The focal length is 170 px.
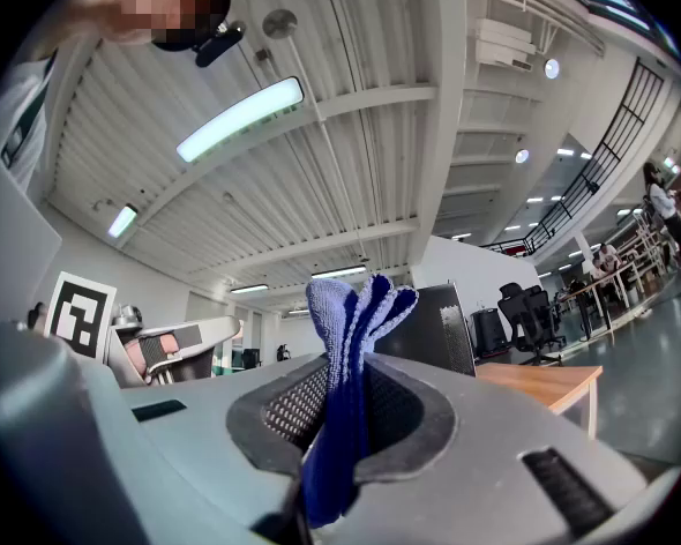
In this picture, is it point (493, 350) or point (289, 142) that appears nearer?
point (289, 142)

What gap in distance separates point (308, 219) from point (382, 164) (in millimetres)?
1345

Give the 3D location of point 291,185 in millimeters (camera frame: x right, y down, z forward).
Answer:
(-616, -1081, 1991)

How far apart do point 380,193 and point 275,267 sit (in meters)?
2.825

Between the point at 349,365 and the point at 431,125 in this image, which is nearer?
the point at 349,365

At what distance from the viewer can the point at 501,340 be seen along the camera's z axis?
9.579ft

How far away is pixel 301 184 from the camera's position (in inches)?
78.72

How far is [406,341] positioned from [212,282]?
16.855 ft

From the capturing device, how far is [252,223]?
253.5 centimetres

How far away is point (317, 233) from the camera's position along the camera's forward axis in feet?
9.664

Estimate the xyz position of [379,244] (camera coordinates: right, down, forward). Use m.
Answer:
(0.773, -0.565, 3.404)

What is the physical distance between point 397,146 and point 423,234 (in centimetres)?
157.9

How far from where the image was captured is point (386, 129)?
4.676 feet

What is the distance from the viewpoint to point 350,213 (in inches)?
99.96

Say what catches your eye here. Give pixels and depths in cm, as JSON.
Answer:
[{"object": "cloth", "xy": [350, 345], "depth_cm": 9.2}]

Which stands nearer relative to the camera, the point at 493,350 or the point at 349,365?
the point at 349,365

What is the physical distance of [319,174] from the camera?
6.229ft

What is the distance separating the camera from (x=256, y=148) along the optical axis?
4.874 feet
